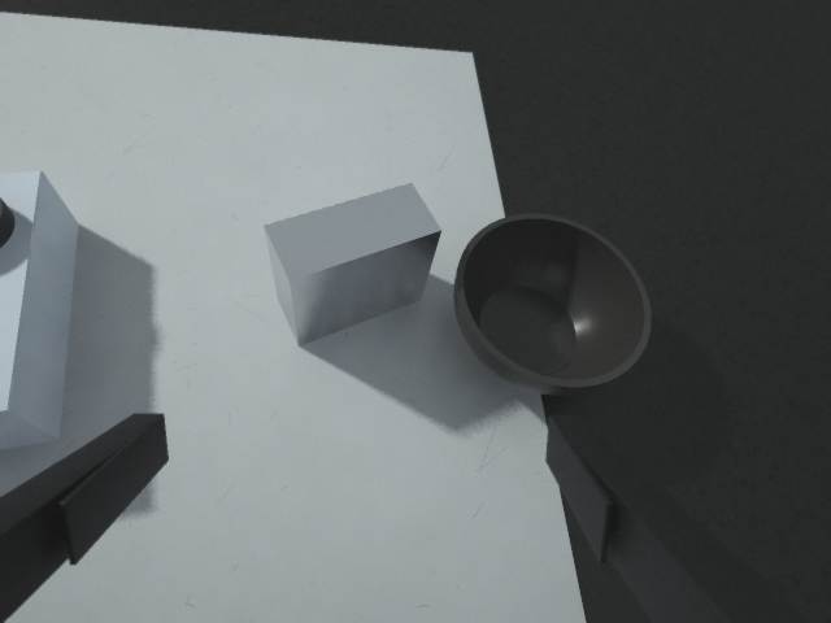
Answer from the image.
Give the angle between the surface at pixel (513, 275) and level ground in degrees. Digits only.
46
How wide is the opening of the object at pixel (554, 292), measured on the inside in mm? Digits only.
76
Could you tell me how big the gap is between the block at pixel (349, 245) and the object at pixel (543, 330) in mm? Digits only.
10
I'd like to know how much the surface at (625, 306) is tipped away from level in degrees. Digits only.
77
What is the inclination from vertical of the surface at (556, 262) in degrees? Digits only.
31
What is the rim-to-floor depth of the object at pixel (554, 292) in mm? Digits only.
33
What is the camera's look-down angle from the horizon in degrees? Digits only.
60
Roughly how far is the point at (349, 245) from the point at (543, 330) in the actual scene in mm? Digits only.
103
